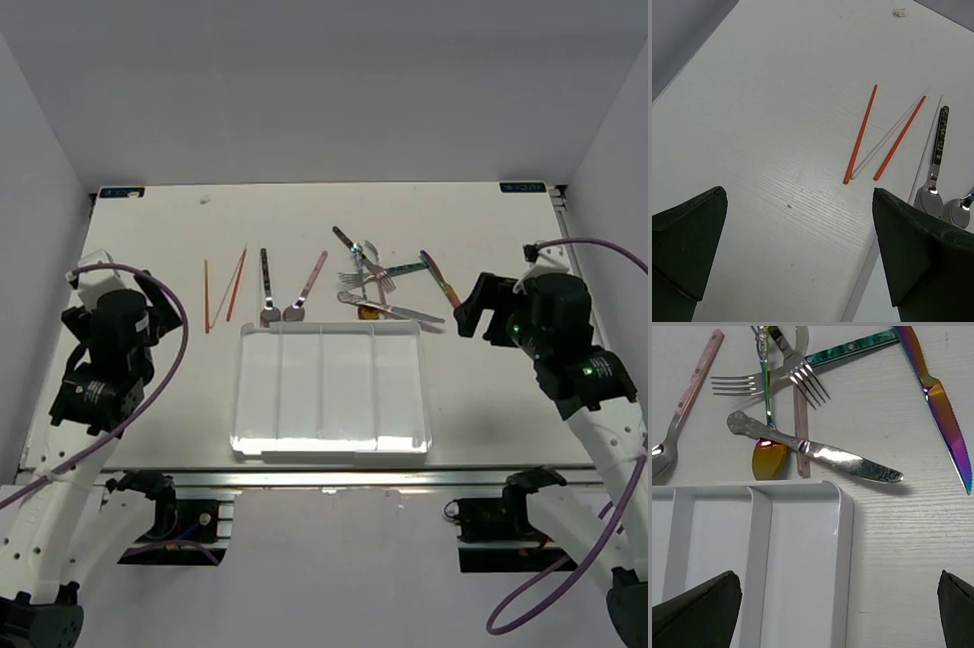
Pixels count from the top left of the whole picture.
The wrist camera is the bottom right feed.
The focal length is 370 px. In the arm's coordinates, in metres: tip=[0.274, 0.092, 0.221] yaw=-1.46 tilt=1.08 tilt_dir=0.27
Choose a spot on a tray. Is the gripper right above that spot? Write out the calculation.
Tray: at (847, 544)
Going straight down, the gripper lands at: (913, 594)
Error right in the picture: about -0.062 m
Error up in the picture: about 0.048 m
Picture right, in the arm's axes = (cos(yaw), sin(yaw)) = (cos(-1.46), sin(-1.46)) = (0.111, -0.994)
Picture up, in the arm's axes = (-sin(yaw), cos(yaw)) = (0.994, 0.111)
Move = error right * picture right + error up * picture up = -0.062 * (0.111, -0.994) + 0.048 * (0.994, 0.111) = (0.041, 0.067) m
Target = tip + move = (0.274, 0.092) + (0.041, 0.067) = (0.315, 0.159) m
Distance to move = sqrt(0.041^2 + 0.067^2) = 0.079 m
Lined up (within 0.02 m)? 0.079 >= 0.02, so no
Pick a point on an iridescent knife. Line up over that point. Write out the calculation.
Iridescent knife: at (944, 421)
Going straight down, the gripper lands at: (913, 594)
Error right in the picture: about 0.034 m
Error up in the picture: about 0.165 m
Picture right, in the arm's axes = (cos(yaw), sin(yaw)) = (cos(-1.46), sin(-1.46)) = (0.111, -0.994)
Picture up, in the arm's axes = (-sin(yaw), cos(yaw)) = (0.994, 0.111)
Move = error right * picture right + error up * picture up = 0.034 * (0.111, -0.994) + 0.165 * (0.994, 0.111) = (0.168, -0.015) m
Target = tip + move = (0.274, 0.092) + (0.168, -0.015) = (0.442, 0.077) m
Distance to move = sqrt(0.168^2 + (-0.015)^2) = 0.169 m
Already lined up (within 0.02 m)? 0.169 >= 0.02, so no
